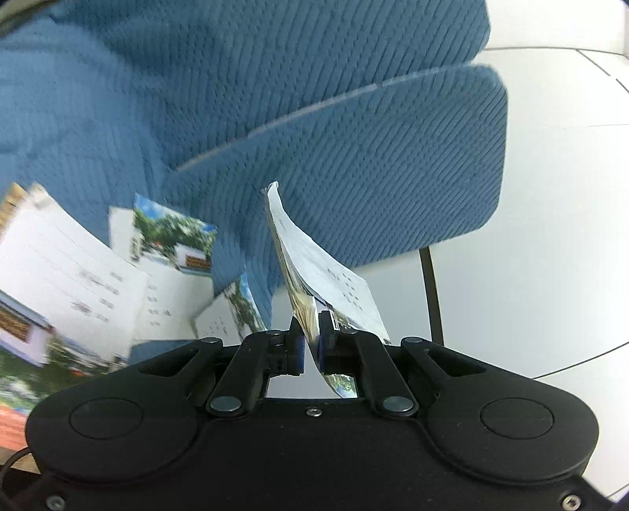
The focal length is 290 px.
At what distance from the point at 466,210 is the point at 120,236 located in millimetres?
566

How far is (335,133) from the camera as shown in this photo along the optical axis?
373 millimetres

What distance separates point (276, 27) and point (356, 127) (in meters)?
0.172

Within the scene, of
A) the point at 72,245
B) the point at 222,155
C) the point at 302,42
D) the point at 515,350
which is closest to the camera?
the point at 72,245

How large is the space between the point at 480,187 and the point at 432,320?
0.308 metres

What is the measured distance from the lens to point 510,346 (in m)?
0.514

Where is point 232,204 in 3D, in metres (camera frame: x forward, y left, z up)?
(0.450, 0.129, 0.081)

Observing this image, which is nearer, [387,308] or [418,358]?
[418,358]

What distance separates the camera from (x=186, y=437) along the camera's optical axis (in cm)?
4.7

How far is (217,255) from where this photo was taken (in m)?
0.504

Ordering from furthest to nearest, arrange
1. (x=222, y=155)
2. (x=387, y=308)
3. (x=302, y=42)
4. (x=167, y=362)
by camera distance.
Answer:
(x=387, y=308) > (x=222, y=155) > (x=302, y=42) > (x=167, y=362)

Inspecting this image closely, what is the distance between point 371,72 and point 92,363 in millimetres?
453

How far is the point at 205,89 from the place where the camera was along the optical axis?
1.085 feet

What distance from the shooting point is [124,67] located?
28.7 centimetres

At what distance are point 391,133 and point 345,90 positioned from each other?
3.40 inches

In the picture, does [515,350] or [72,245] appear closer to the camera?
[72,245]

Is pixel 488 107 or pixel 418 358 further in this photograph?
pixel 488 107

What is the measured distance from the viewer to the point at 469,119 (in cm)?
34.7

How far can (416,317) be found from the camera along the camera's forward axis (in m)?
0.630

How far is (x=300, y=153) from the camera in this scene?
1.289ft

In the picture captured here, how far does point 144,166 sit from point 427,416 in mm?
444

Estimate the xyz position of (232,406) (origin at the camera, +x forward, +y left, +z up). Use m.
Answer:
(0.060, 0.019, -0.034)

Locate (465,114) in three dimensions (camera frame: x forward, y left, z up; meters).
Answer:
(0.343, -0.213, 0.200)
